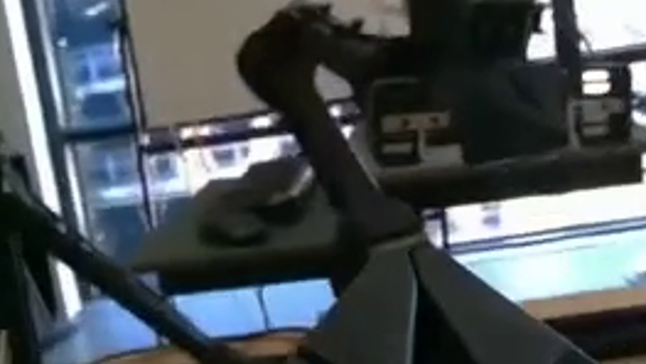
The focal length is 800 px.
<question>How far apart are point 556,355 and point 55,158 in real space, point to point?</question>
<answer>378.5 centimetres</answer>
<question>Could you work out the distance between point 578,306 and point 435,33?</question>
<answer>43.2 centimetres</answer>
<question>Where along the depth axis is point 578,306, counting from the camera?</question>
<answer>87.2 centimetres</answer>
<question>Which of point 435,33 and point 615,232 is at the front, depth-wise?</question>
<answer>Point 435,33</answer>
<question>Please compute the straight-line distance between point 273,217 and point 615,232.</question>
<answer>276.5 centimetres</answer>
<question>what is distance of point 273,217 to the camera</question>
<answer>117.4 centimetres</answer>
<question>Work out how far point 556,355 is from the camera's viewpoint.</question>
<answer>7.4 centimetres</answer>
<question>Tell me if point 55,158 is beyond 100 centimetres from the camera.</question>
<answer>Yes</answer>
